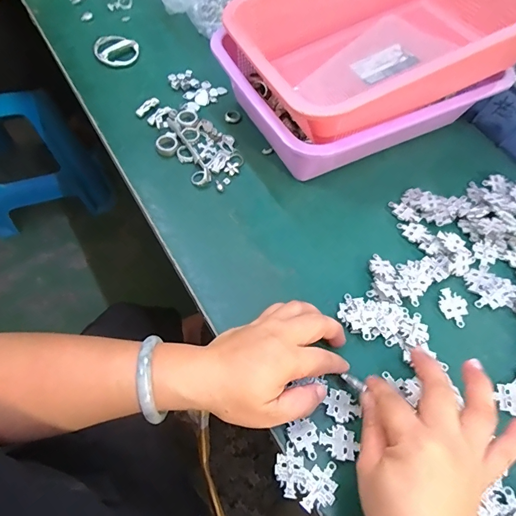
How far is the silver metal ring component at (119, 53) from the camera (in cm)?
53.2
